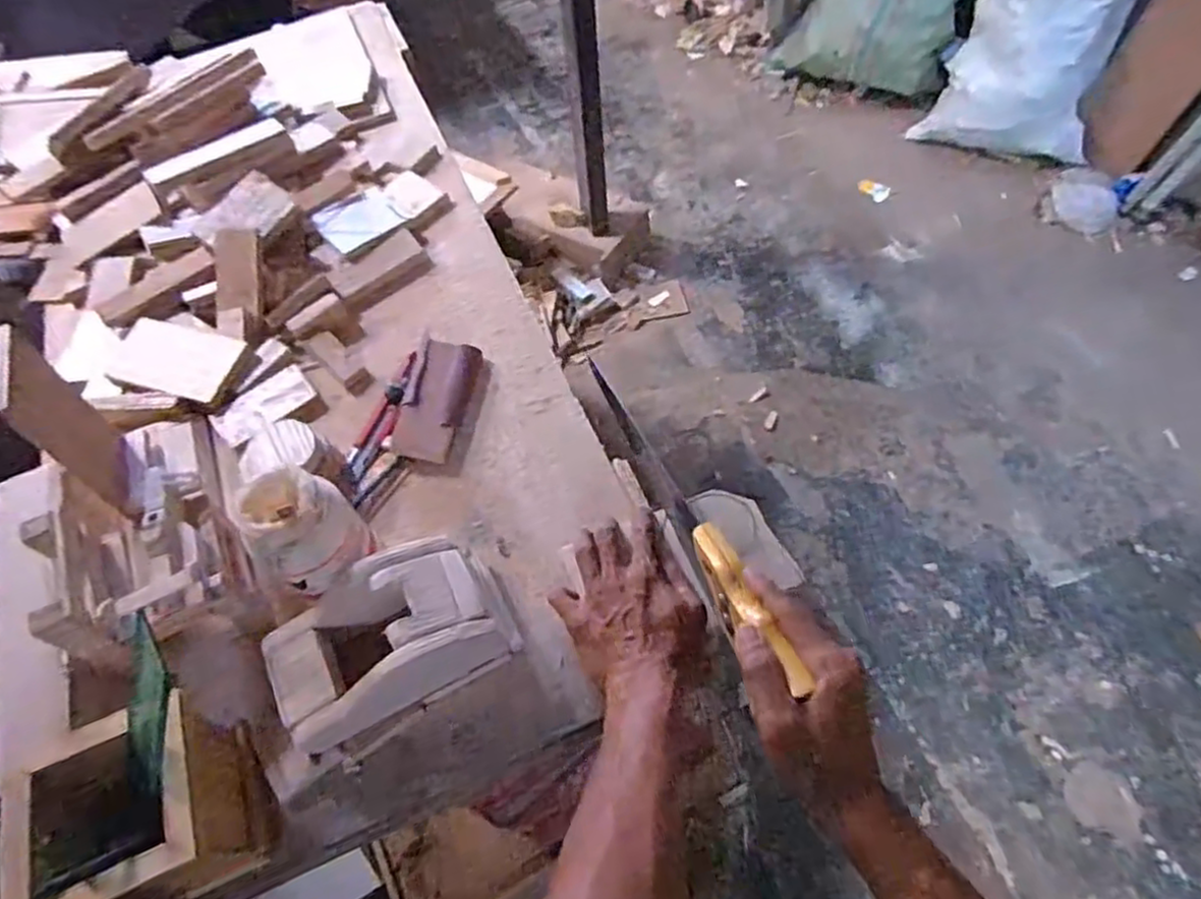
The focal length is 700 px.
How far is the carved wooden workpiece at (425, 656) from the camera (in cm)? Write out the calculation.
Edges: (279, 707), (501, 589)
Actual size ≈ 19.7 cm
Apparent size = sqrt((501 - 279)^2 + (707 - 589)^2) = 251 px
Depth = focal length * actual size / apparent size = 700 * 19.7 / 251 = 54.9 cm
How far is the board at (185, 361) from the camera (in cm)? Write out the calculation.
Edges: (117, 344), (237, 375)
Actual size ≈ 13.0 cm
Apparent size = sqrt((237 - 117)^2 + (375 - 344)^2) = 124 px
Depth = focal length * actual size / apparent size = 700 * 13.0 / 124 = 73.4 cm
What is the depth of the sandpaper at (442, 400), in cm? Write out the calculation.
Edges: (457, 344), (417, 461)
Actual size ≈ 12.5 cm
Apparent size = sqrt((457 - 417)^2 + (461 - 344)^2) = 124 px
Depth = focal length * actual size / apparent size = 700 * 12.5 / 124 = 70.6 cm
